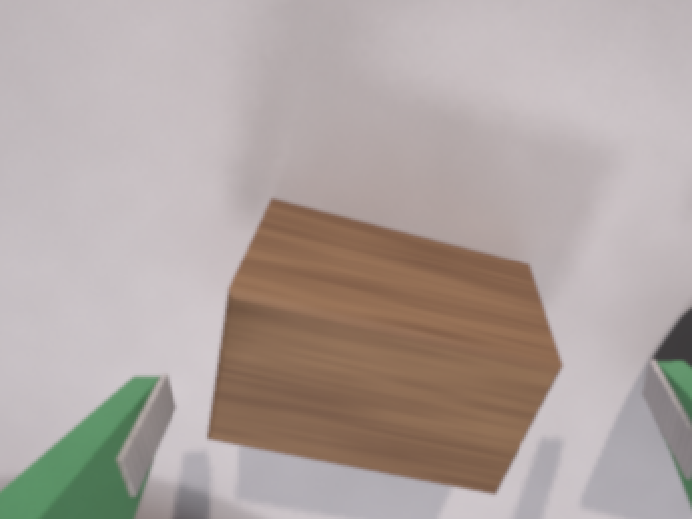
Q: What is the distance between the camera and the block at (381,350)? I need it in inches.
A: About 4.0 inches.
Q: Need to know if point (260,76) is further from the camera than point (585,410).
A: No.
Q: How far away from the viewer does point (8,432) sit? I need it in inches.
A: Its depth is about 6.8 inches.
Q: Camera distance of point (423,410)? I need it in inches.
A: Roughly 4.3 inches from the viewpoint.
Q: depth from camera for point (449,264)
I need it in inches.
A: I'd estimate 4.9 inches.
